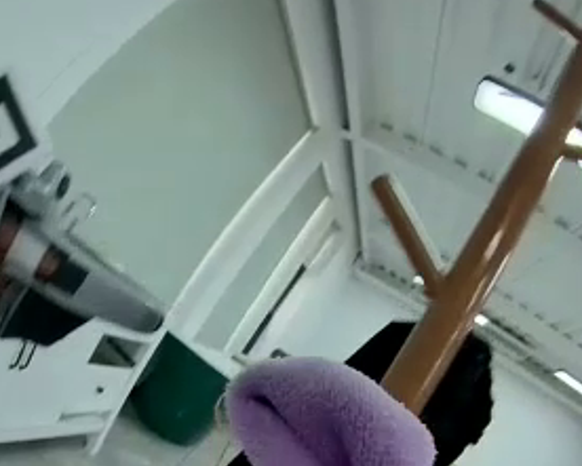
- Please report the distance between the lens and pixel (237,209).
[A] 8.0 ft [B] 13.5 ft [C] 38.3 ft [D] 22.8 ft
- [A]
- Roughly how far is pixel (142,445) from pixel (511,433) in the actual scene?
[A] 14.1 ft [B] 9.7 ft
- [A]
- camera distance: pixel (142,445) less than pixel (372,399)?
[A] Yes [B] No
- [B]
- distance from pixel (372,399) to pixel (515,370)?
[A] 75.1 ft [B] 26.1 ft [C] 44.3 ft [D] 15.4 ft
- [D]
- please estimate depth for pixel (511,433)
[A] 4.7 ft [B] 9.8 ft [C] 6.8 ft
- [B]
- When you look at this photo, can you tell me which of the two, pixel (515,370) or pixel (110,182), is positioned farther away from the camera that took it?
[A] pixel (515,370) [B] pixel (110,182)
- [A]
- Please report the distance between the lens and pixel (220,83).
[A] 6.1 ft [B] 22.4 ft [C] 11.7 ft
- [A]
